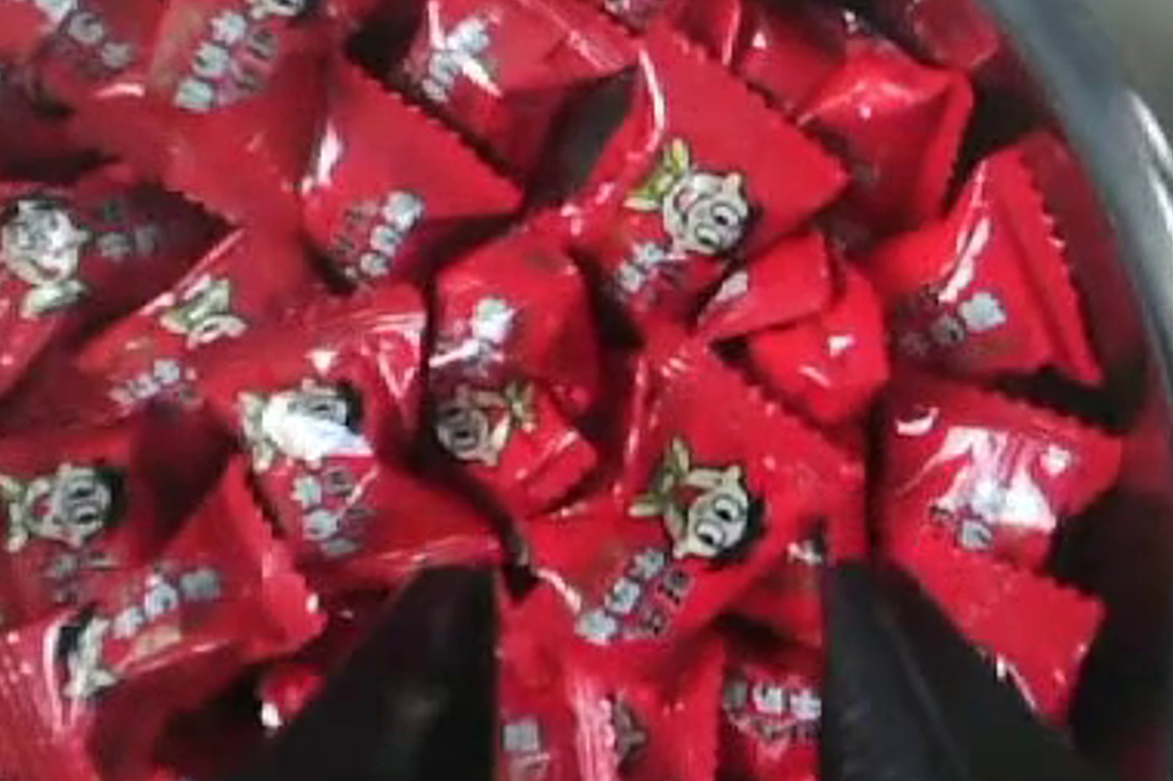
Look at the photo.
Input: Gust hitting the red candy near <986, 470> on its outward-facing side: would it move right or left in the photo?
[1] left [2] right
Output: 1
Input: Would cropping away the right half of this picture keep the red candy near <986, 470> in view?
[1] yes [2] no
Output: 2
